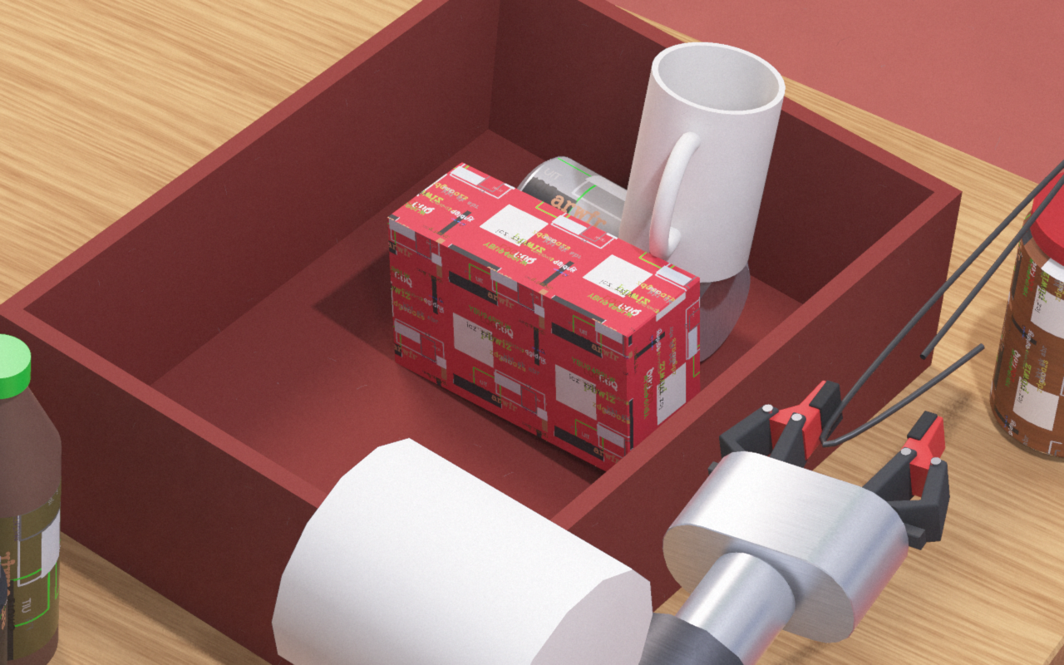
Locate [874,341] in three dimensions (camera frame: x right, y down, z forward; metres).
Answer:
(0.175, 0.004, 2.431)

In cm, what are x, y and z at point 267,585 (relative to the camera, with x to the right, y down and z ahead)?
(-12.7, 12.1, 228.2)

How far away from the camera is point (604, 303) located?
7.739ft

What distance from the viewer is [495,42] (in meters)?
2.58

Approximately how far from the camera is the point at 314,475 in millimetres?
2410

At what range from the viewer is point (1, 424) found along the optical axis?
2195 mm

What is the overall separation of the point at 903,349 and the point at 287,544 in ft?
1.27

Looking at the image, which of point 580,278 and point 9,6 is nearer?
point 580,278

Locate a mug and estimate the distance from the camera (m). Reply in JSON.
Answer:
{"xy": [702, 158], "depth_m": 2.384}

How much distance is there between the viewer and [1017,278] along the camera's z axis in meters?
2.42

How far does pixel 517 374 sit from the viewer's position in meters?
2.41

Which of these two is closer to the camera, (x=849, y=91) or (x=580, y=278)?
(x=580, y=278)

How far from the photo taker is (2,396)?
218.5 cm

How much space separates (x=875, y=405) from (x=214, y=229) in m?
0.35

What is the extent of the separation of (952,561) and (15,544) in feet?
1.59

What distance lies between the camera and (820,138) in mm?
2463

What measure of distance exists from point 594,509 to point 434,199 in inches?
9.97

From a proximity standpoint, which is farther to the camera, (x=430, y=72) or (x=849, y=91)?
(x=849, y=91)
